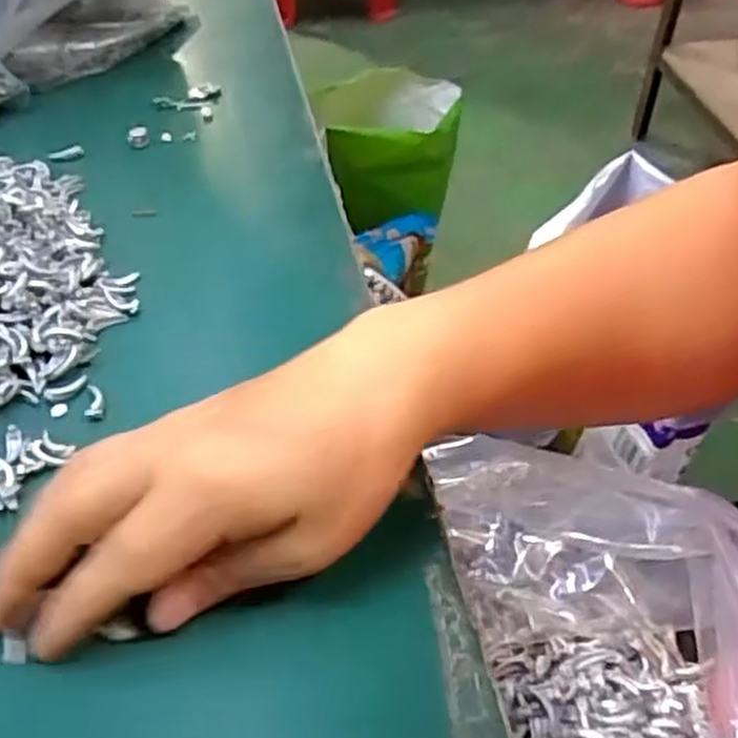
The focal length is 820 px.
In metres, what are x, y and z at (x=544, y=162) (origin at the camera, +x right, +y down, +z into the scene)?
(0.376, -0.452, 1.861)

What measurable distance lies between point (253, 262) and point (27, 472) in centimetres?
16.8

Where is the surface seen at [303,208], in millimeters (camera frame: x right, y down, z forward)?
(-37, -88, 453)

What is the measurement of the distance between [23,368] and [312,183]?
0.204 meters

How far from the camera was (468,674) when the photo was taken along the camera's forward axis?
255 millimetres

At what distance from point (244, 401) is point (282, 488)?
3.7 cm

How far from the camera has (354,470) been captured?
9.80 inches

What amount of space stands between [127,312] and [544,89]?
1.848 m

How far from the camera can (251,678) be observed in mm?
250

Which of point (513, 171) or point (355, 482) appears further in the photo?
point (513, 171)

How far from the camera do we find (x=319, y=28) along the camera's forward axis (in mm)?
2306

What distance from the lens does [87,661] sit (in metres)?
0.250

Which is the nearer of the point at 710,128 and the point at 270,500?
the point at 270,500

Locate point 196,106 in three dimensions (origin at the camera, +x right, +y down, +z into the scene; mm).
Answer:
(-113, -170, 527)

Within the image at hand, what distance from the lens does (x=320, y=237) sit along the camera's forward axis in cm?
43.3

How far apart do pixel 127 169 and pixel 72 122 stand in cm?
7.2

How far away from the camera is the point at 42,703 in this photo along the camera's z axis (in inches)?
9.45

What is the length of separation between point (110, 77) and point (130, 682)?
0.450 meters

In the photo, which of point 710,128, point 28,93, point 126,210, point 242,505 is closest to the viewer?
point 242,505

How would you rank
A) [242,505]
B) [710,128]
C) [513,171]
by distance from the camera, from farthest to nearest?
[513,171] → [710,128] → [242,505]

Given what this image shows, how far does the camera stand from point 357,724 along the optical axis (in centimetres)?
24.3

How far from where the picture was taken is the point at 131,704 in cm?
24.0
